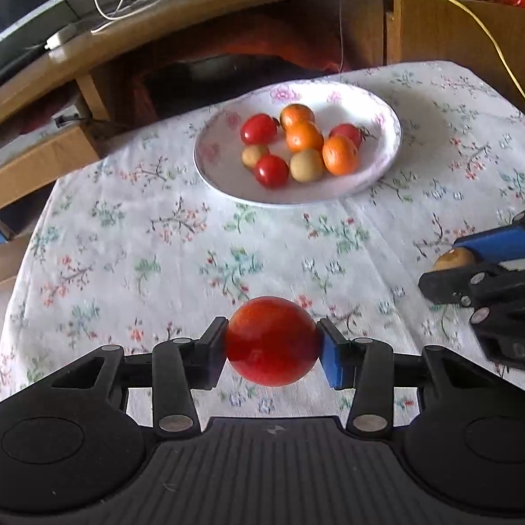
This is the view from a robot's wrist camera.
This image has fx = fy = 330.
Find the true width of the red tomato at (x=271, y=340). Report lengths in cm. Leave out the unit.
4
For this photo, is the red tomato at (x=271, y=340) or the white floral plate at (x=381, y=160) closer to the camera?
red tomato
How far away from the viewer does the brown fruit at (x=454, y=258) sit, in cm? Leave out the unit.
15
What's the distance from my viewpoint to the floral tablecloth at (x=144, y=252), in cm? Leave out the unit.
26
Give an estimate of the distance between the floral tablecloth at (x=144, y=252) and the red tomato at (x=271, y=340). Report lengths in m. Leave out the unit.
0.17
